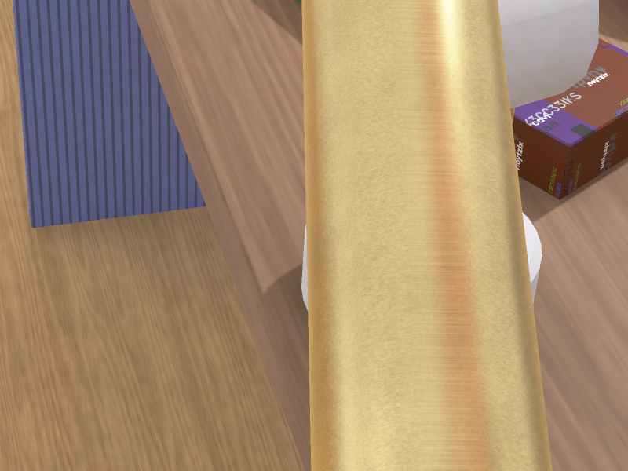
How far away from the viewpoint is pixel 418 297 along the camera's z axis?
1.144 ft

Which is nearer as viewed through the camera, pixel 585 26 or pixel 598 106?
pixel 585 26

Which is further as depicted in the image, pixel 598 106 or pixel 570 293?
pixel 598 106

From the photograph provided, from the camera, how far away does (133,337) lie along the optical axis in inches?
62.93

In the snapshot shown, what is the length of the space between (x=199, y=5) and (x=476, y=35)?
0.436 metres

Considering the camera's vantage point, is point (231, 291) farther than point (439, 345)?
Yes

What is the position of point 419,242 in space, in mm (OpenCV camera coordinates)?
(25, 2, 357)

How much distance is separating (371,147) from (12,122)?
1582 millimetres

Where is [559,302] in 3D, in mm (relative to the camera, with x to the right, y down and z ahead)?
(102, 28, 636)

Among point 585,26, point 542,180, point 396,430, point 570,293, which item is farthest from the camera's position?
point 542,180

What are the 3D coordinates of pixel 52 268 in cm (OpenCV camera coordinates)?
(-28.8, 3.6, 168.2)

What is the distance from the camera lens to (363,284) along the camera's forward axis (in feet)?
1.167

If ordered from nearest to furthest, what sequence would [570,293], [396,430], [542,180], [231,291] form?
[396,430] < [570,293] < [542,180] < [231,291]

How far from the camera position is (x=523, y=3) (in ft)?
1.721

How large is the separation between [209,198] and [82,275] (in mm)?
991

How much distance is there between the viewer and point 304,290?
61.9cm

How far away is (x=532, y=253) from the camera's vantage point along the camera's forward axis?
60.5 cm

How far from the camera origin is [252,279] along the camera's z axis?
25.22 inches

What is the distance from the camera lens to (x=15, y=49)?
2042 mm

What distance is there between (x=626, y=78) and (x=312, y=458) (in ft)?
1.368

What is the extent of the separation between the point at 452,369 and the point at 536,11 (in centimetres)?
22.1

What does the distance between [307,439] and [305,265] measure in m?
0.073

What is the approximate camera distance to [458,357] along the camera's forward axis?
34.1 cm
